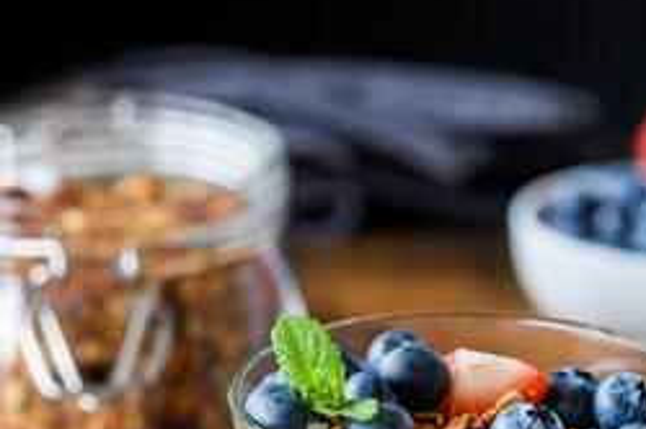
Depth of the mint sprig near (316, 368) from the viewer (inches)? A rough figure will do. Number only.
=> 19
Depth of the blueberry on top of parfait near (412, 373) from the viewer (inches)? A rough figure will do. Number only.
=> 20
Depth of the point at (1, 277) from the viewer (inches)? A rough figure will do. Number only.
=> 26
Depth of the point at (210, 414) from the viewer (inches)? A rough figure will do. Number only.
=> 26
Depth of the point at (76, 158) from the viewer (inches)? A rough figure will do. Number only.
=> 29
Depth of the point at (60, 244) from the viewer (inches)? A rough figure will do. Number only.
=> 26
